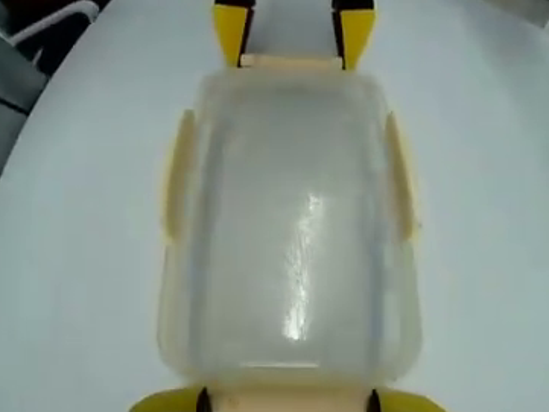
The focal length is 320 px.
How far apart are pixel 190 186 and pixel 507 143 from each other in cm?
26.2

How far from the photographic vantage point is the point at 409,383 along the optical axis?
0.15m

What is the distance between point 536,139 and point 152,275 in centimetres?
35.1

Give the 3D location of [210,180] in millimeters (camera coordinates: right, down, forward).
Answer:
(-30, -12, 148)

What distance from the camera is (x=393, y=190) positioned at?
0.14 meters

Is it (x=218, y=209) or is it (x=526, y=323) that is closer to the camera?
(x=218, y=209)

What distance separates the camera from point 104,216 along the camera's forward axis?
7.71 inches

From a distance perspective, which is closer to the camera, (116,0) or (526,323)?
(526,323)

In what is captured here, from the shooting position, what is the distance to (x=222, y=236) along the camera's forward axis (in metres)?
0.14

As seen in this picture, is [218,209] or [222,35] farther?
[222,35]

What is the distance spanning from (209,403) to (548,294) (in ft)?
0.80

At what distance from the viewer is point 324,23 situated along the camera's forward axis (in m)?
0.29

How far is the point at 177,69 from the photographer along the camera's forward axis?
0.836 feet

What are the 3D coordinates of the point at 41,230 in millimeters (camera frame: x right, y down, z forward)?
(-171, 12, 192)

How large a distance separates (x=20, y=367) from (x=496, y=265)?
339 mm

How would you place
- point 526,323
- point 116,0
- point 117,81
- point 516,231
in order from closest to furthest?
1. point 526,323
2. point 516,231
3. point 117,81
4. point 116,0

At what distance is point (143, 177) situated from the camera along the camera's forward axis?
0.21 metres

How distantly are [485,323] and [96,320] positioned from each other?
24.6 cm

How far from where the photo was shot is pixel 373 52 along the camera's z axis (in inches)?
10.51

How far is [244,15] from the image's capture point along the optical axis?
0.16 metres

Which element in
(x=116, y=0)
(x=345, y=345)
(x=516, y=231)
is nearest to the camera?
(x=345, y=345)

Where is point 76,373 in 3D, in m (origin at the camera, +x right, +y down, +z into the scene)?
(-0.124, 0.098, 0.151)

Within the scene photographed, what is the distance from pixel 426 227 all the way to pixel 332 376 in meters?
0.12
